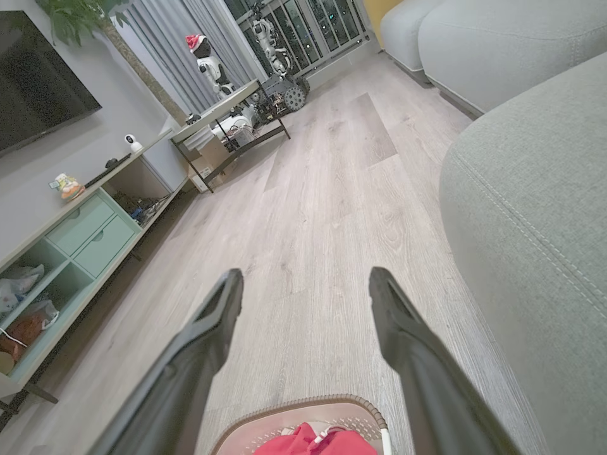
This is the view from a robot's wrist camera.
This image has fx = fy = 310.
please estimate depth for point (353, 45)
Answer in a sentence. The distance from the camera to point (353, 45) is 3.60 m.
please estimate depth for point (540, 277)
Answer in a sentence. The distance from the camera to point (540, 277) is 0.26 m.
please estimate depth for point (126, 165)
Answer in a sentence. The distance from the camera to point (126, 165) is 2.21 m.
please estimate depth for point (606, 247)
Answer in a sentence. The distance from the camera to point (606, 247) is 0.23 m.
